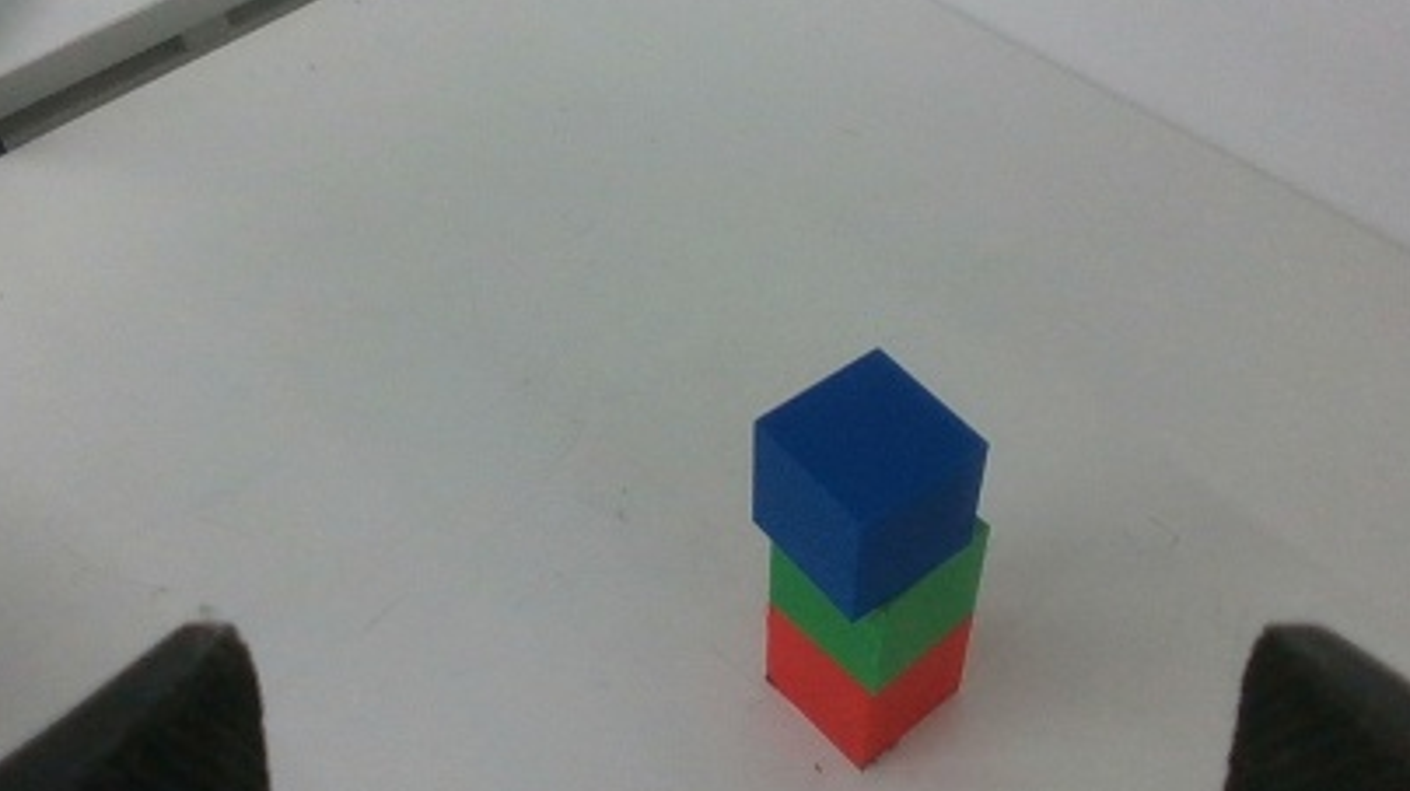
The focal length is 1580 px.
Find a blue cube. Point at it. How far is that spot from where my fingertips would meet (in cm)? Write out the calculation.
Where the fingertips would meet: pixel (750, 744), depth ≈ 11.9 cm
Blue cube: pixel (865, 453), depth ≈ 46.0 cm
Forward = object depth − fingertip depth = 46.0 − 11.9 = 34.1 cm
Right of the fingertips ≈ 5.3 cm
Down from the fingertips ≈ 0.7 cm
Distance = √(forward² + right² + down²) = √(34.1² + 5.3² + 0.7²) = 34.5 cm
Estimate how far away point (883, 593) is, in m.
0.48
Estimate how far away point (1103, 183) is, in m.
0.75
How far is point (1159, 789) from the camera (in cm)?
54.9
